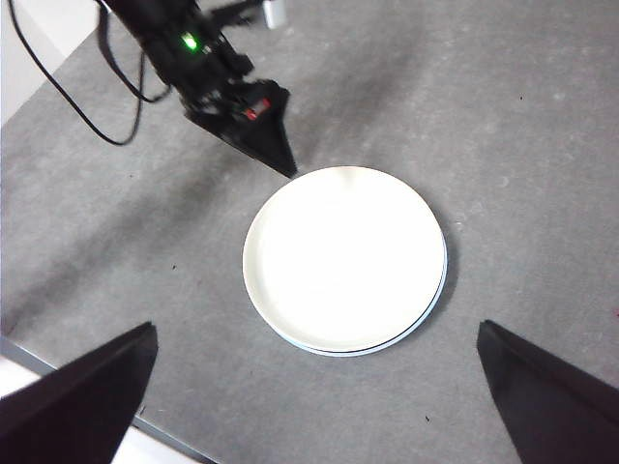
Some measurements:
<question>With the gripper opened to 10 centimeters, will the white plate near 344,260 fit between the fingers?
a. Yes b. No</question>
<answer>b</answer>
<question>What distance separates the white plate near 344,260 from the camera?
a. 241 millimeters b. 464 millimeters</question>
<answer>b</answer>
